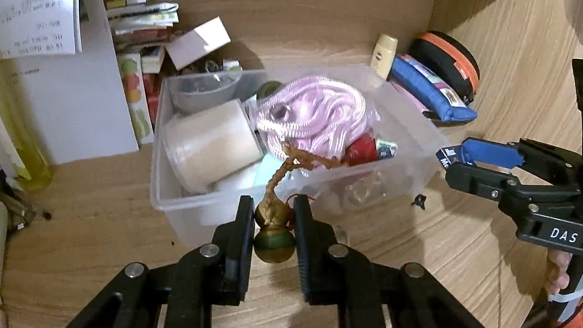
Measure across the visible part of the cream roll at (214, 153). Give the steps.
Actual size ≈ 5.5 cm
Endpoints: (197, 112), (225, 177)
Size in the image = √((225 − 197)² + (177 − 112)²) = 71 px
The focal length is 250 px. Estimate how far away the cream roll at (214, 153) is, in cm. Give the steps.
Distance from the camera = focal length × actual size ÷ size in the image = 250 × 5.5 ÷ 71 = 19.4 cm
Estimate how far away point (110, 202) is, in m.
0.203
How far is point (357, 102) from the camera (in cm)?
22.3
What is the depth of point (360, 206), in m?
0.226
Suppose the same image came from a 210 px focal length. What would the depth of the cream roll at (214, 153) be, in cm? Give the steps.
Distance from the camera = focal length × actual size ÷ size in the image = 210 × 5.5 ÷ 71 = 16.3 cm
